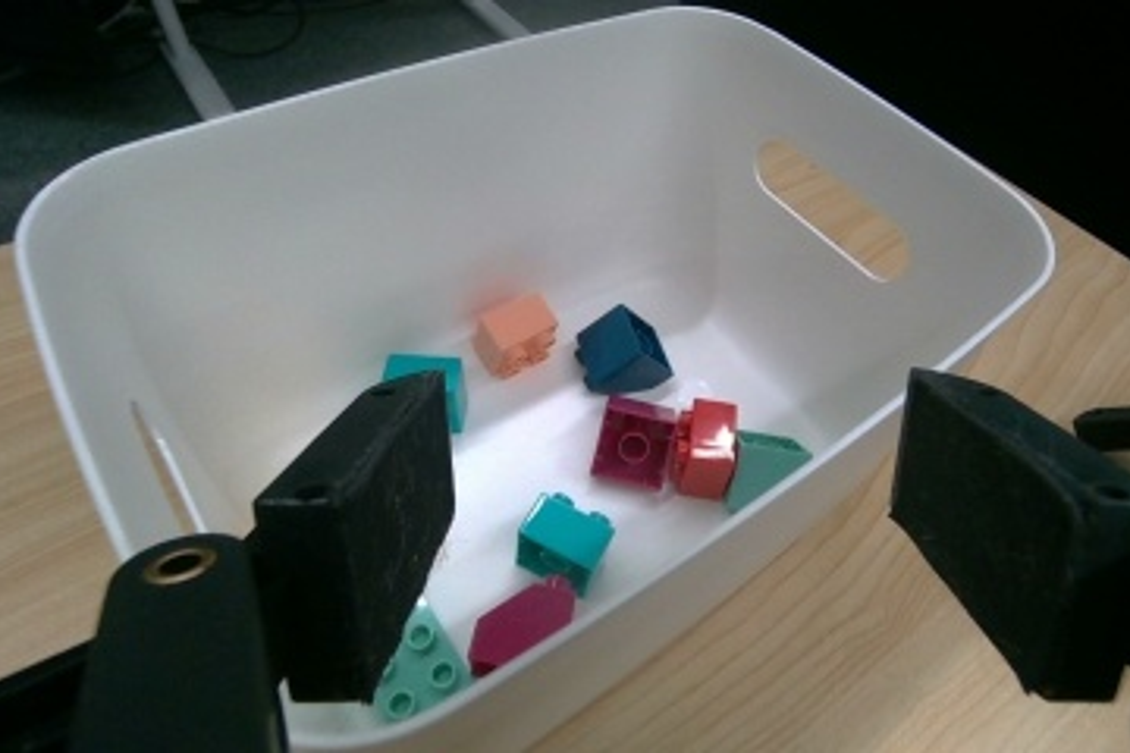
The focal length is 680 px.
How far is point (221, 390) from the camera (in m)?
0.251
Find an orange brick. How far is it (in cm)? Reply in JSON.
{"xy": [516, 334], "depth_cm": 30.9}
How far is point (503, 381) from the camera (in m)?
0.328
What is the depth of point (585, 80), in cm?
26.9
